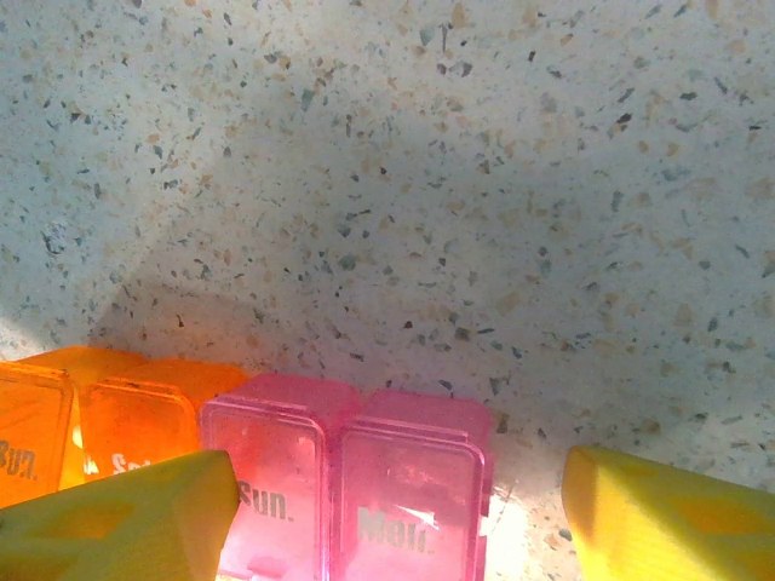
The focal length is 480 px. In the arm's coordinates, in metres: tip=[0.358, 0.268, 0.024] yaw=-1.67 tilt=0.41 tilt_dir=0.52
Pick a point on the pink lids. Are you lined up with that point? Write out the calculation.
Pink lids: pixel (345, 496)
Going straight down, the gripper lands at: (396, 471)
Gap right in the picture ≈ -0.007 m
Gap up in the picture ≈ -0.001 m
Picture right, in the arm's axes = (cos(yaw), sin(yaw)) = (cos(-1.67), sin(-1.67)) = (-0.099, -0.995)
Picture up, in the arm's axes = (-sin(yaw), cos(yaw)) = (0.995, -0.099)
Move = gap right × picture right + gap up × picture up = -0.007 × (-0.099, -0.995) + (-0.001) × (0.995, -0.099) = (0.000, 0.007) m
Goal = tip + move = (0.358, 0.268) + (0.000, 0.007) = (0.358, 0.275) m
Length of the move = √(0.000² + 0.007²) = 0.007 m
Lined up (within 0.02 m)? 0.007 < 0.02, so yes
